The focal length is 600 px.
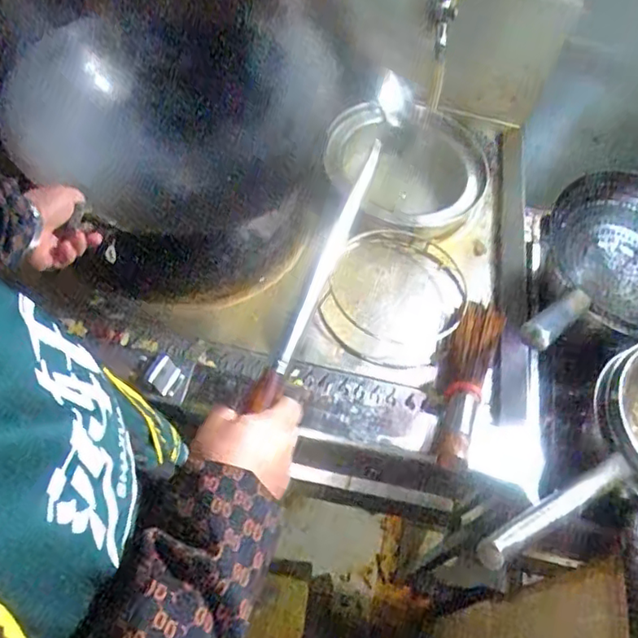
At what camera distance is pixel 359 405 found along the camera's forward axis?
86.6 centimetres

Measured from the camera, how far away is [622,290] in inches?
40.24

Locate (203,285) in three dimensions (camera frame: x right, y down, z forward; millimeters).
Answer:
(-194, -57, 1010)

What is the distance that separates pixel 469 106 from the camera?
4.165 ft

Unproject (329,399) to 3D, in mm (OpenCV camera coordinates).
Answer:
(15, 116, 866)

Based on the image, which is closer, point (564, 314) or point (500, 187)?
point (564, 314)

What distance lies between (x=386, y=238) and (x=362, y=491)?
45.2 cm

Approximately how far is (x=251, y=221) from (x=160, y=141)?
21.6 cm

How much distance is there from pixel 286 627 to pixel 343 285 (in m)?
0.82

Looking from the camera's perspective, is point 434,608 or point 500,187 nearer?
point 500,187

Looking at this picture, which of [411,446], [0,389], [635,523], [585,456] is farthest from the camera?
[585,456]

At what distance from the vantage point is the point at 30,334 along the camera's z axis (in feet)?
1.16

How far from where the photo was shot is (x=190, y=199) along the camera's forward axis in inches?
39.58

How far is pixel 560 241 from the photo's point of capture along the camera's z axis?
1.06 meters

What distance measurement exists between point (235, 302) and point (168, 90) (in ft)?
1.20

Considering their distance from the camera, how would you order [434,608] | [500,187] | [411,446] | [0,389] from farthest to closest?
[434,608]
[500,187]
[411,446]
[0,389]

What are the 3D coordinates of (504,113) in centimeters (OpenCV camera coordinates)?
(35.5, -39.4, 115.1)

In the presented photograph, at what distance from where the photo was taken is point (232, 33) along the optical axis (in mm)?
908

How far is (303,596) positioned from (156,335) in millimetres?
775

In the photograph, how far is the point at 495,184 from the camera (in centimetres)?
118.7

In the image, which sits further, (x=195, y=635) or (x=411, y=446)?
(x=411, y=446)

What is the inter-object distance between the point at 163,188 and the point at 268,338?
12.51 inches

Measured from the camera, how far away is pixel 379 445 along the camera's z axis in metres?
0.84
